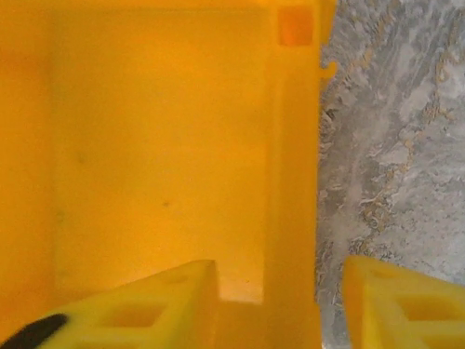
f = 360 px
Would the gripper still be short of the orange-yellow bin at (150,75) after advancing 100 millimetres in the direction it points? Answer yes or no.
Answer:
no
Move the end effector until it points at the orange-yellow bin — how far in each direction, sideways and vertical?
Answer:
left 52 millimetres / up 32 millimetres
